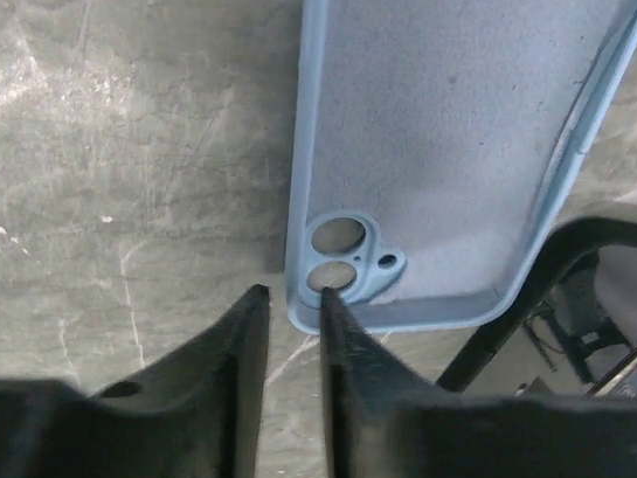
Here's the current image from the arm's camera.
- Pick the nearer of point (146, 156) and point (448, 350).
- Point (146, 156)
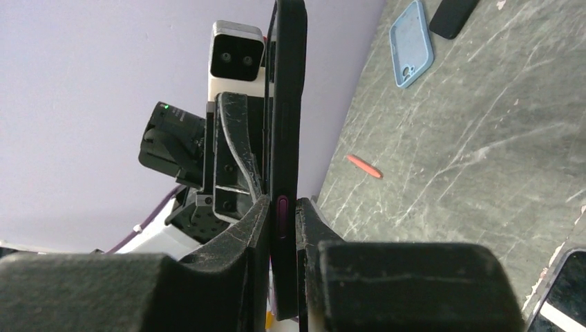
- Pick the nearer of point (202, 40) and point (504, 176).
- Point (504, 176)
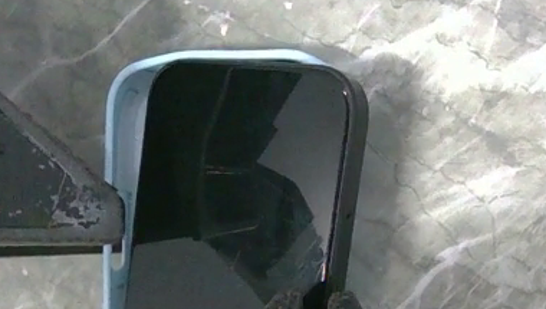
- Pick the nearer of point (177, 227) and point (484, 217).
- Point (484, 217)
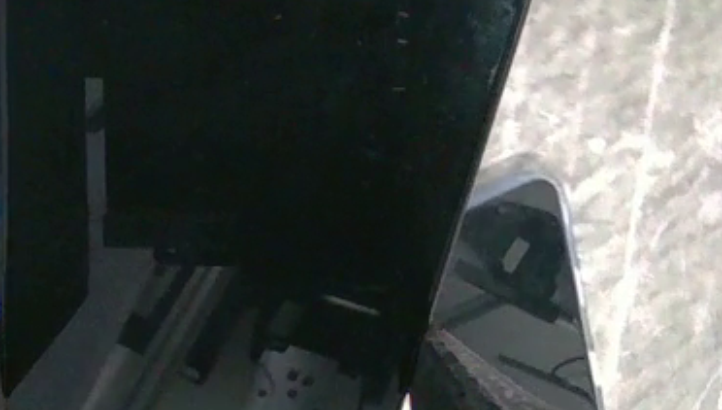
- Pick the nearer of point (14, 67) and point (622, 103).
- Point (14, 67)
